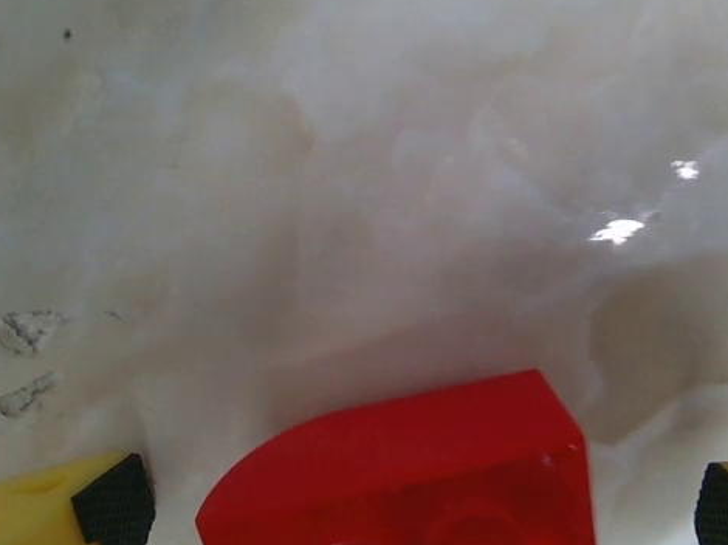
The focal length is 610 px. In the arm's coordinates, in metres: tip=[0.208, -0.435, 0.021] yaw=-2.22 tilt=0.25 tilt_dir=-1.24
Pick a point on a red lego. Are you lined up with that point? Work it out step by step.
Red lego: pixel (414, 517)
Where the gripper would land: (424, 489)
Offset right in the image ~ -0.004 m
Offset up in the image ~ 0.007 m (measured parallel to the ground, though from here the point appears below the landing spot)
Image right, in the arm's axes = (cos(yaw), sin(yaw)) = (cos(-2.22), sin(-2.22)) = (-0.605, -0.797)
Image up, in the arm's axes = (-sin(yaw), cos(yaw)) = (0.797, -0.605)
Move = offset right * image right + offset up * image up = -0.004 * (-0.605, -0.797) + 0.007 * (0.797, -0.605) = (0.008, -0.001) m
Goal = tip + move = (0.208, -0.435) + (0.008, -0.001) = (0.216, -0.436) m
Distance to move = sqrt(0.008**2 + (-0.001)**2) = 0.008 m
Lined up (within 0.02 m)? 0.008 < 0.02, so yes
